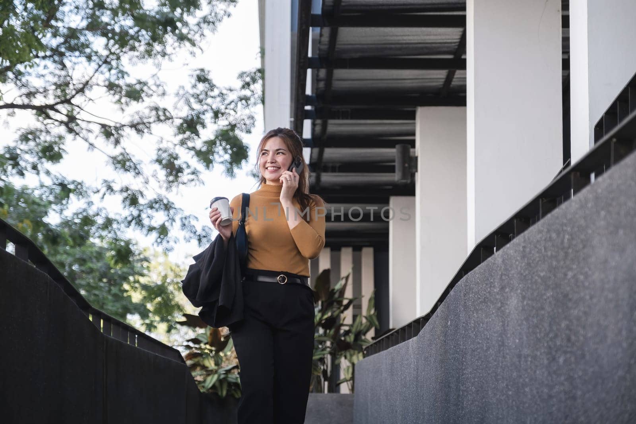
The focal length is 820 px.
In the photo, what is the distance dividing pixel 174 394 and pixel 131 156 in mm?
8760

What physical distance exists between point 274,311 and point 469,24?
3.48 meters

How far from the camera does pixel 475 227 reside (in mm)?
5633

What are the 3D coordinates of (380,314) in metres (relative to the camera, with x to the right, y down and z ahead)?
(1.39, 2.29, 18.20)

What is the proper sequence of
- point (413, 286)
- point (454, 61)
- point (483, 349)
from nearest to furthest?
point (483, 349) → point (454, 61) → point (413, 286)

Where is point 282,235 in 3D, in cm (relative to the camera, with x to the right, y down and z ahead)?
(-15, 10, 341)

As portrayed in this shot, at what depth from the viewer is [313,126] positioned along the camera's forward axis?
11258mm

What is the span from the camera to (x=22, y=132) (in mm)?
13930

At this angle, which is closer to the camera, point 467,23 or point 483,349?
point 483,349

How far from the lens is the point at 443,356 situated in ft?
12.6

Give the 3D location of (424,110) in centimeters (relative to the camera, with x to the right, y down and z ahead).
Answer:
(128, -122, 986)

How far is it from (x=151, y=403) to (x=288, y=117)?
295 inches

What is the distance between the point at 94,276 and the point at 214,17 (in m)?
5.73

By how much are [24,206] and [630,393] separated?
1213cm

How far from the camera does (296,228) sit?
3365 mm

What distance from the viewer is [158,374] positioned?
631 cm

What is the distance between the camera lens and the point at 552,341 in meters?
2.15

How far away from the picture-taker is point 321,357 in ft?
40.9

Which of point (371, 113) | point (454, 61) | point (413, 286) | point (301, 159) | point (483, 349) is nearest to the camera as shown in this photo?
point (483, 349)

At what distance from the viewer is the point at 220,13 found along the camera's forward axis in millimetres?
16828

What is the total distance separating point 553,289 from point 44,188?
12455 millimetres

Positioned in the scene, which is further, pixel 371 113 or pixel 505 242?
pixel 371 113

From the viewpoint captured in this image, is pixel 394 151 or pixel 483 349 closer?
pixel 483 349
